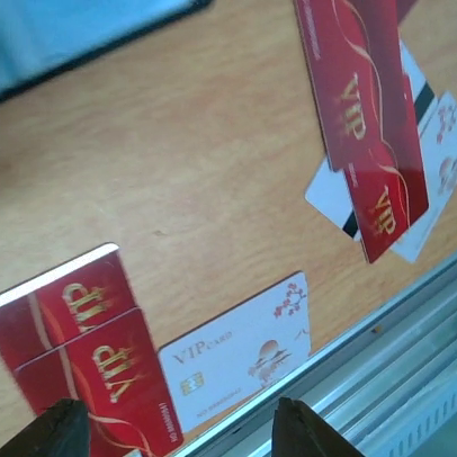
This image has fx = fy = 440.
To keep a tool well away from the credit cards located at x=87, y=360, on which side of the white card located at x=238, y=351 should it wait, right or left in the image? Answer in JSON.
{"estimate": "right"}
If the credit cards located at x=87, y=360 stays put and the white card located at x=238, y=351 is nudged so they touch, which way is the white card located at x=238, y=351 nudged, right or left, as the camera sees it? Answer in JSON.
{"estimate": "left"}
